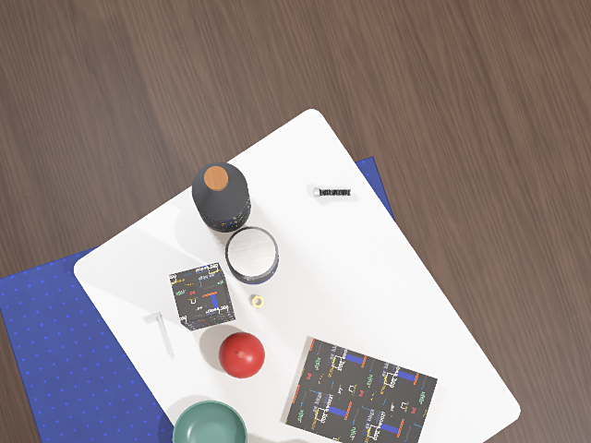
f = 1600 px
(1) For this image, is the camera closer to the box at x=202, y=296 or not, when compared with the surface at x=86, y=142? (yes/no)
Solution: yes
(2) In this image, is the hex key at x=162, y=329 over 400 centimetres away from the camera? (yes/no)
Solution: no
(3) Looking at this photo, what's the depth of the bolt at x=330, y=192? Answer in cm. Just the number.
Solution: 232
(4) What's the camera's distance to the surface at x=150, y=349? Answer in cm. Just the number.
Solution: 231
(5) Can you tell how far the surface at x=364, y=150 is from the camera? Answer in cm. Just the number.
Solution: 321
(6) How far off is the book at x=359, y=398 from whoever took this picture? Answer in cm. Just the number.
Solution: 229
